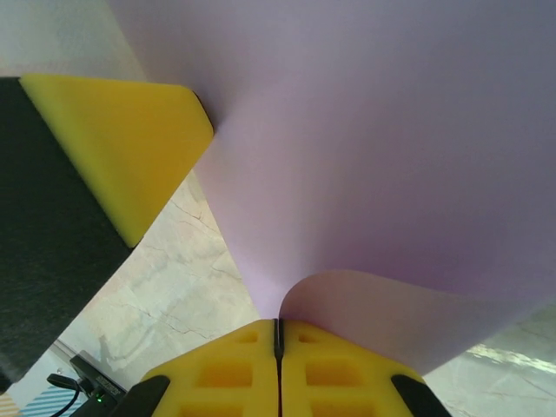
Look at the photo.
Operator: Quick one: the point at (125, 292) or the sheet seen at (373, 130), which is farther out from the camera?
Robot: Between the point at (125, 292) and the sheet seen at (373, 130), the one that lies farther from the camera is the point at (125, 292).
Operator: Along the viewing direction, how far away is the point at (281, 205)? [inches]
Robot: The distance from the camera to the point at (281, 205) is 3.8 in.
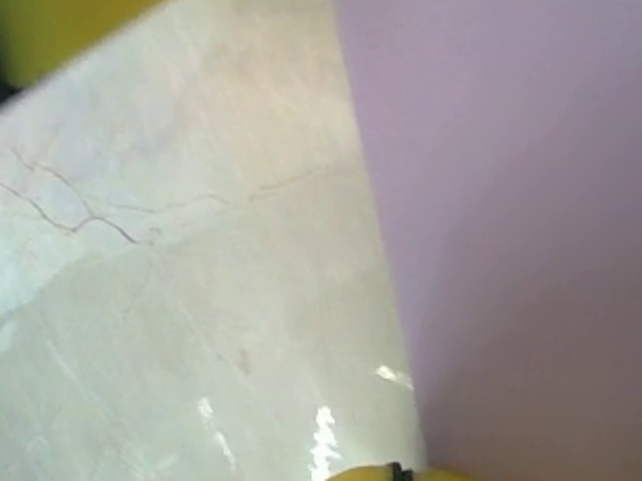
Operator: Quick one: the point at (214, 189) or the point at (316, 65), which is farther out from the camera?
Robot: Between the point at (214, 189) and the point at (316, 65), the one that lies farther from the camera is the point at (214, 189).
Operator: Along the viewing direction, how far away is the point at (249, 446)? [inches]
Robot: The distance from the camera to the point at (249, 446) is 5.0 in.
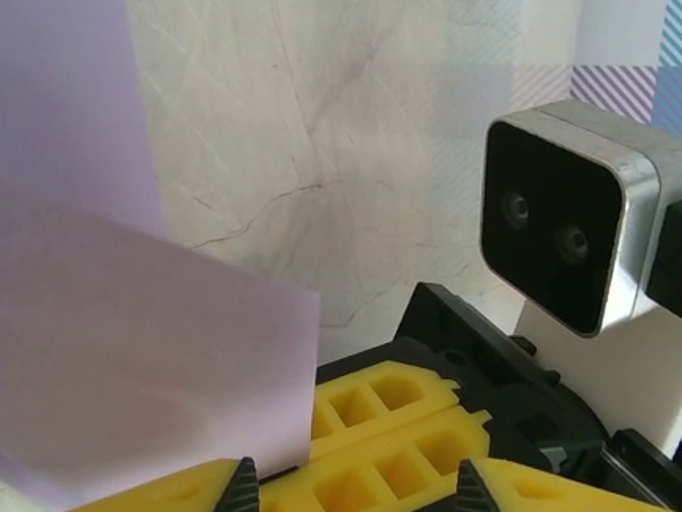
Operator: Along the viewing direction, how far away is the paper seen at (44, 350)? [inches]
Robot: The distance from the camera to the paper seen at (44, 350) is 4.1 in.
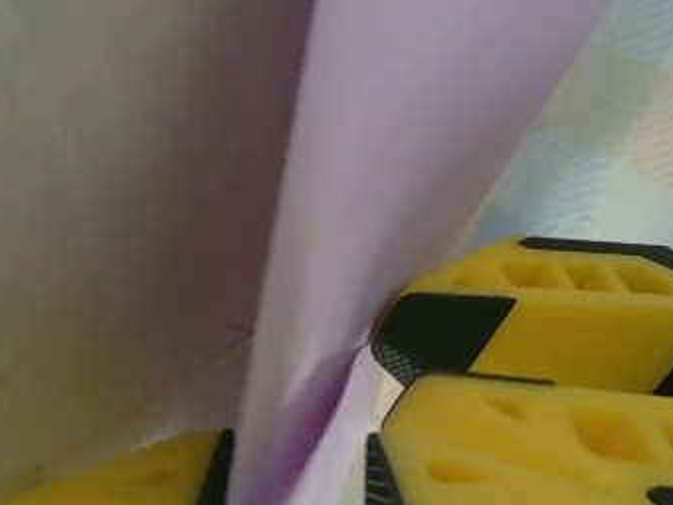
Operator: Along the viewing direction, how far away is the point at (228, 105)? [inches]
Robot: The distance from the camera to the point at (228, 105) is 3.1 in.
